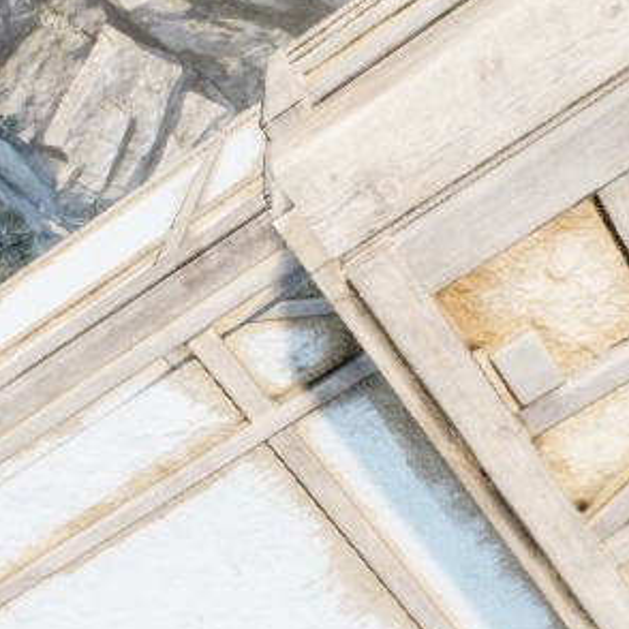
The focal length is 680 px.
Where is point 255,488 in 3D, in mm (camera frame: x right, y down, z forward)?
(-201, 569, 2398)

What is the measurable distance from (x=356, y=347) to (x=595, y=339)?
81cm

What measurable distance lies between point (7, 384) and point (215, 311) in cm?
71

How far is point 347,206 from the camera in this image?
1.45 m

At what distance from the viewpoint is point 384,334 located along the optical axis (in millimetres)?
1479

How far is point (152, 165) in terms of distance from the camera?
32689mm

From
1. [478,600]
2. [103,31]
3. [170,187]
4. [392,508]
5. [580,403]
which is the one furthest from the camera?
[103,31]

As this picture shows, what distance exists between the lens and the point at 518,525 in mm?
1705

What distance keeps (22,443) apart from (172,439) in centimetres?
47

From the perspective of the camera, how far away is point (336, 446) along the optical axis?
2349mm

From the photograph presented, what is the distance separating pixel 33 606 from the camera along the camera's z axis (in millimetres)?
2540

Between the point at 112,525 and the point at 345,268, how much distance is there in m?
1.43

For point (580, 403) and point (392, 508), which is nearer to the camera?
point (580, 403)

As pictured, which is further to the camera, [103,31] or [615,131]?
[103,31]

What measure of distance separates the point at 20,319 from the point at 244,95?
3337cm

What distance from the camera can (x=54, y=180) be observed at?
1002 centimetres

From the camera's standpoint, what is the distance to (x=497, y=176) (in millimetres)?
1364

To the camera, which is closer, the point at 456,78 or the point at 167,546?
the point at 456,78

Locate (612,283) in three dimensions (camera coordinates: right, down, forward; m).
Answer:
(0.66, -0.08, 1.52)

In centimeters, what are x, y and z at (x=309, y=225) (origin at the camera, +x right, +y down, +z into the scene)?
(-1, -20, 148)

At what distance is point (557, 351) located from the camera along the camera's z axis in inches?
62.2

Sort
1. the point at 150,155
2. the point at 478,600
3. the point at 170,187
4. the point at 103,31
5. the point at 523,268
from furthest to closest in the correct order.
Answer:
the point at 150,155 → the point at 103,31 → the point at 170,187 → the point at 478,600 → the point at 523,268

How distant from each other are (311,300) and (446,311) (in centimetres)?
68
